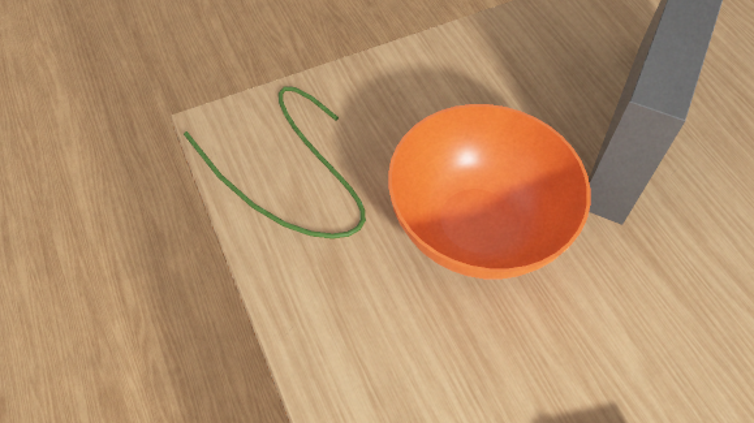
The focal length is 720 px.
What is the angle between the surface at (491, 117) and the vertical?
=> Approx. 13°.
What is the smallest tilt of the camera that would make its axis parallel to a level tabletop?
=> Approx. 59°.
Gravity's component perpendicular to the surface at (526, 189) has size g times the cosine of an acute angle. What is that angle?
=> Approx. 41°.
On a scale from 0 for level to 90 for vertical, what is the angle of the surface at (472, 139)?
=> Approx. 59°.
